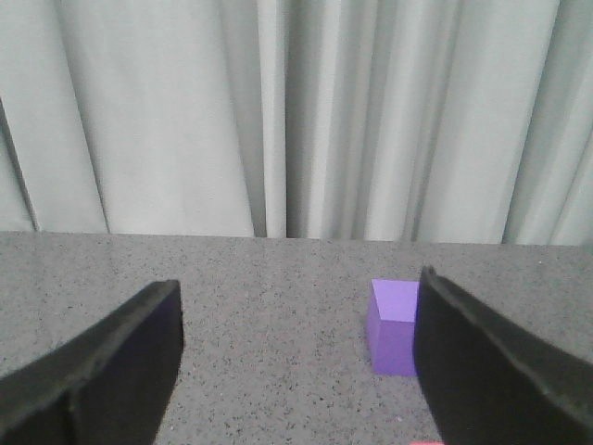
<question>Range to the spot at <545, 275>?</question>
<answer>~0.57 metres</answer>
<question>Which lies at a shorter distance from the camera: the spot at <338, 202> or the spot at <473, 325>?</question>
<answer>the spot at <473, 325></answer>
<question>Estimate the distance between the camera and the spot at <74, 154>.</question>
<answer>~0.57 metres</answer>
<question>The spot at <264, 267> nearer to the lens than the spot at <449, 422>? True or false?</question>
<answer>false</answer>
